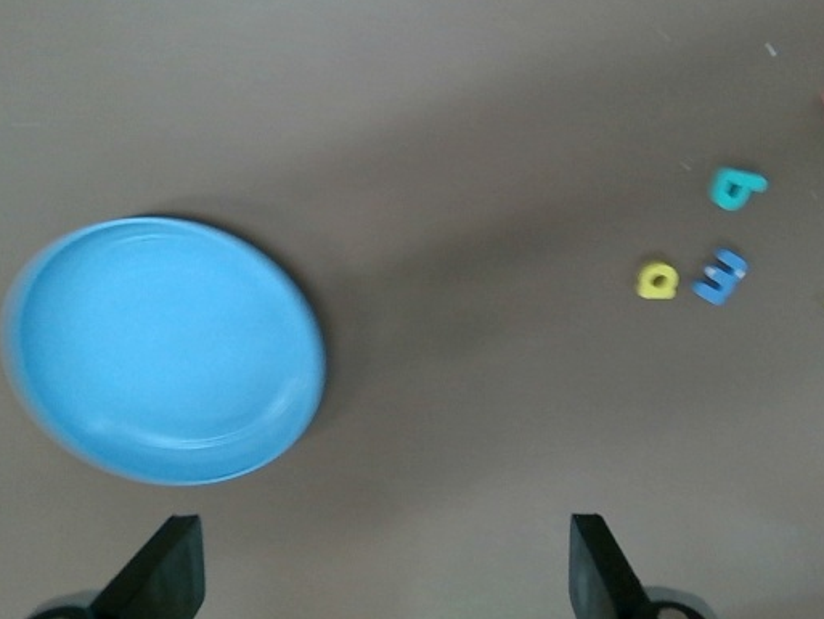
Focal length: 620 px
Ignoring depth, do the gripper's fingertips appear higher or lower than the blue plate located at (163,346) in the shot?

The gripper's fingertips are lower in the shot.

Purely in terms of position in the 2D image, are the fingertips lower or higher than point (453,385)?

In the 2D image, the fingertips appear lower than point (453,385).

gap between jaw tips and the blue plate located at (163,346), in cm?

Something like 31.3 centimeters.

